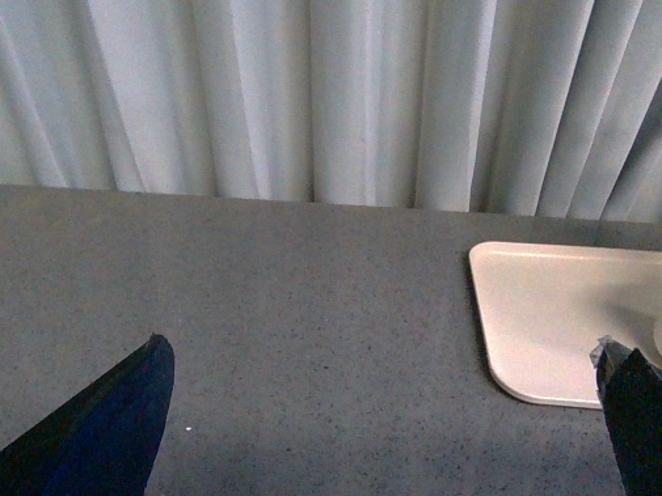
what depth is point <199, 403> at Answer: 0.394 m
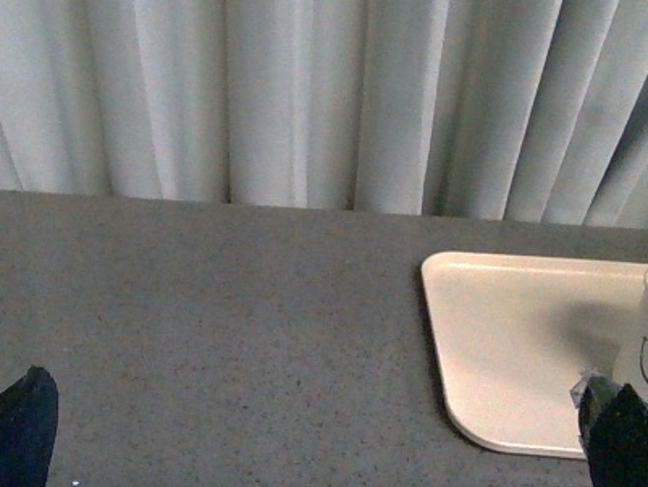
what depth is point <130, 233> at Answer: 0.627 m
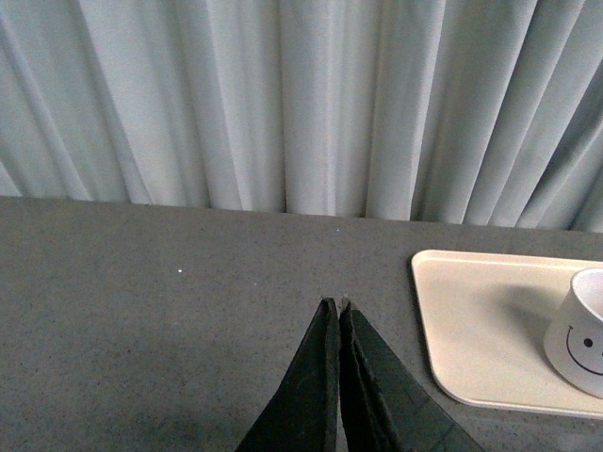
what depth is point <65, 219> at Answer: 0.613 m
